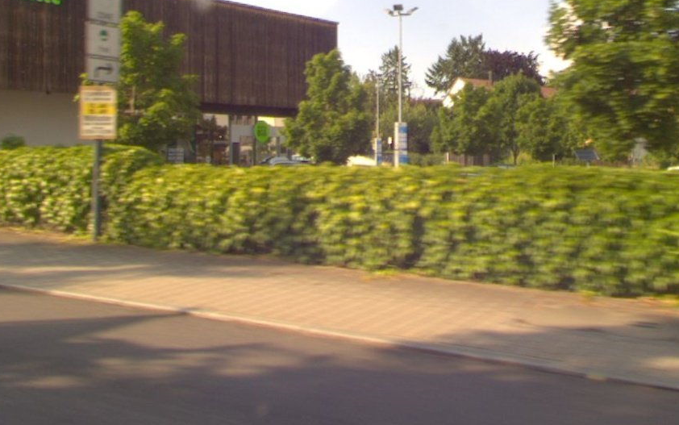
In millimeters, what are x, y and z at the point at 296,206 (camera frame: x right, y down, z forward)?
(-487, -87, 9254)

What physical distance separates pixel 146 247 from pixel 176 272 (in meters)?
1.76

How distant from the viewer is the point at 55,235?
11.6 m

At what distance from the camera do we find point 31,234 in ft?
38.4

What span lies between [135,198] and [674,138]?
9.57m

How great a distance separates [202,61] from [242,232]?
3365 cm

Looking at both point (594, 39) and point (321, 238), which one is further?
point (594, 39)

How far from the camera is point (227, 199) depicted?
977cm

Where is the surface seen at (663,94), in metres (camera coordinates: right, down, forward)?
(5.66, -1.97, 13.44)

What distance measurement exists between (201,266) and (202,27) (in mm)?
34422

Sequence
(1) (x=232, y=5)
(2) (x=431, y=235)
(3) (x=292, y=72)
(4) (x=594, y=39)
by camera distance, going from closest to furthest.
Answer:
(2) (x=431, y=235), (4) (x=594, y=39), (1) (x=232, y=5), (3) (x=292, y=72)

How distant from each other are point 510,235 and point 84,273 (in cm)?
450

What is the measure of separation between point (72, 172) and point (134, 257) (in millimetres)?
2462

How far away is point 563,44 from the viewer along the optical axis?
15.0 meters

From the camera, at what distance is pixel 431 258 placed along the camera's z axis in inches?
326

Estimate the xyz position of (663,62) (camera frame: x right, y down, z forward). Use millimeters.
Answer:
(5645, -2505, 13351)

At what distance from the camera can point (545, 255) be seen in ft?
24.6

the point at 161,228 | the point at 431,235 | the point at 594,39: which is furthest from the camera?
the point at 594,39

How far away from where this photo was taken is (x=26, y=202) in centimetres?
1202

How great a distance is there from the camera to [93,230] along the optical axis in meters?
11.3

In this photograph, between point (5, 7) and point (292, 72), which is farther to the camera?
point (292, 72)

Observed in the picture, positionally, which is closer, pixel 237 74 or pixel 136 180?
pixel 136 180

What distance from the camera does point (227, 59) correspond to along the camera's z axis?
4301 cm
